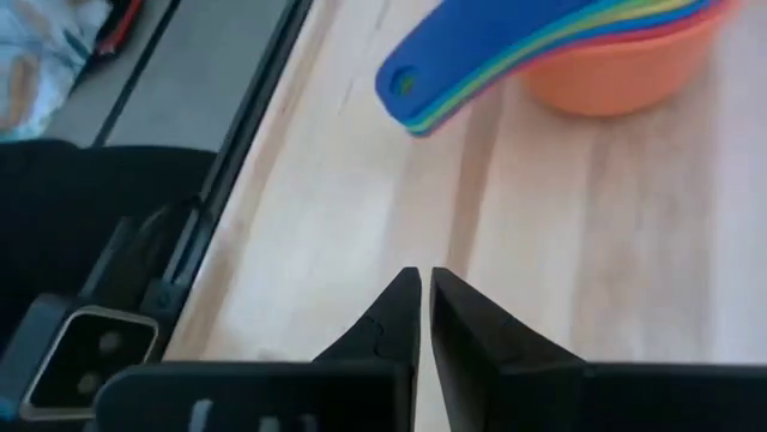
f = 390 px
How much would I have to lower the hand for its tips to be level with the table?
0.055 m
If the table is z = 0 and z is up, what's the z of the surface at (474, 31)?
0.068 m
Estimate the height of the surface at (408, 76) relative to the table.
0.061 m
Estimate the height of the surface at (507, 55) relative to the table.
0.064 m
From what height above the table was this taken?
0.162 m
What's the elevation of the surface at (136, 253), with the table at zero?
0.020 m
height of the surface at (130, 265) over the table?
0.021 m
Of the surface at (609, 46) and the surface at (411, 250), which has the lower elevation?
the surface at (411, 250)
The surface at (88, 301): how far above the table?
0.038 m
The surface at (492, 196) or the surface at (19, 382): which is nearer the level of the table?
the surface at (492, 196)
